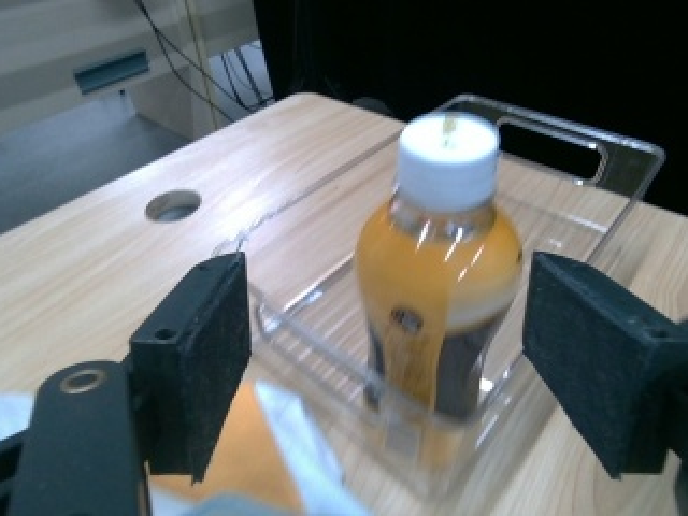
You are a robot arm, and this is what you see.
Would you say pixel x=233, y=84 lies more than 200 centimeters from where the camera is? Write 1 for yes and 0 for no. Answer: 0
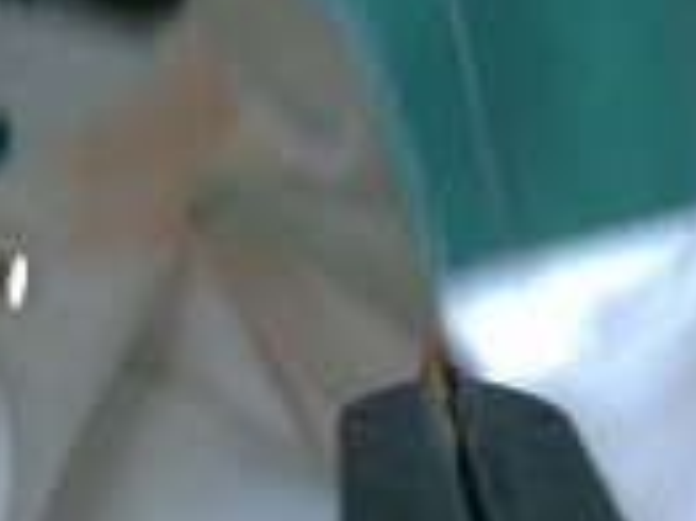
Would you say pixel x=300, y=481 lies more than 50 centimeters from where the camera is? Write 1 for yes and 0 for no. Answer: 0
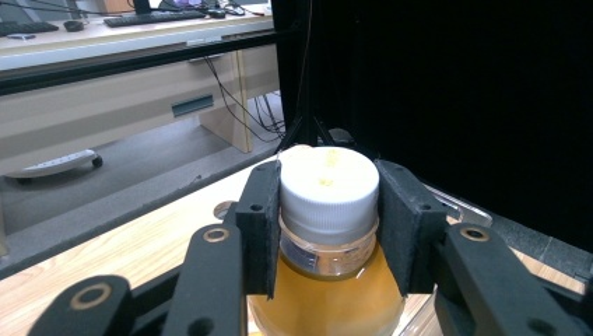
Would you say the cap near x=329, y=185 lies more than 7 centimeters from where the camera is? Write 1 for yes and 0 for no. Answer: 1
